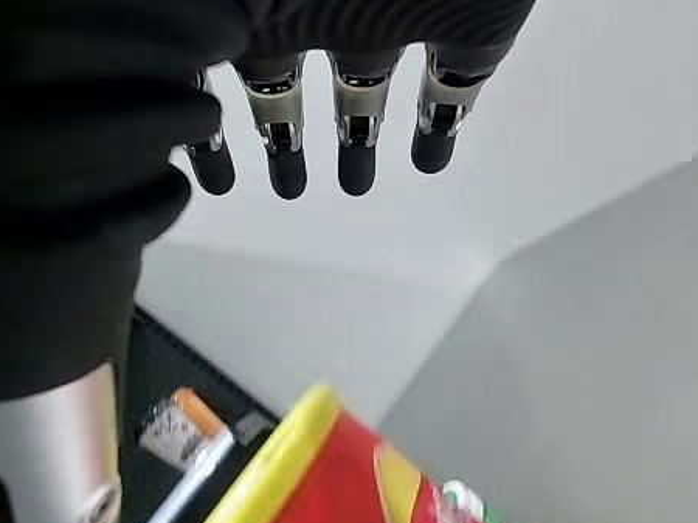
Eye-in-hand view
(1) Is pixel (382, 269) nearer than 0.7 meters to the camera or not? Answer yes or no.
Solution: no
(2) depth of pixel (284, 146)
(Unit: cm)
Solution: Depth: 16.5 centimeters.
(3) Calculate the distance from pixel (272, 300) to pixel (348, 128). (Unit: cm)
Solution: About 81.8 centimeters.
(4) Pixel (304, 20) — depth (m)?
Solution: Approximately 0.072 meters.
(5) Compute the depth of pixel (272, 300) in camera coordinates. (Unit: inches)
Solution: I'd say 37.1 inches.
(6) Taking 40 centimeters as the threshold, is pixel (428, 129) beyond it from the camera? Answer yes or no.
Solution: no
